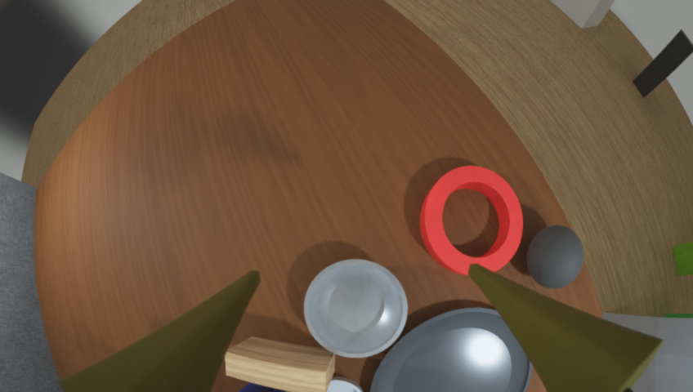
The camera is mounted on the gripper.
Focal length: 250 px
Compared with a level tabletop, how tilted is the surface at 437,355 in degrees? 0°
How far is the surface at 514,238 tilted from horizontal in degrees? 0°
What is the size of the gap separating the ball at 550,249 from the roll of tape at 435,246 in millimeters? 14 mm
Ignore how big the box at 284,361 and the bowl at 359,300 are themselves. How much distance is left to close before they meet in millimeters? 6 mm
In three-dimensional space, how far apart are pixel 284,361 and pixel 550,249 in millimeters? 260 mm
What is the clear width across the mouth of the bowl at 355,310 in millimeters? 85 mm
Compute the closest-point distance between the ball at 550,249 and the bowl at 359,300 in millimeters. 133 mm
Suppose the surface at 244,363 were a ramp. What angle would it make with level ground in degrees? 0°
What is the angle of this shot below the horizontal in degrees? 74°
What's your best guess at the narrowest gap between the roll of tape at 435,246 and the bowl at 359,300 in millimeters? 43 mm
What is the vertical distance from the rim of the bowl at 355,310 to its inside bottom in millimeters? 23 mm
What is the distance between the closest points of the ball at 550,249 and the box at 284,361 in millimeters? 212 mm
